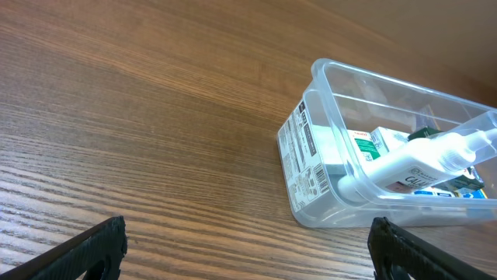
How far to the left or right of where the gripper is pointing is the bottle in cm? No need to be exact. 14 cm to the right.
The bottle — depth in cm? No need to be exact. 19 cm.
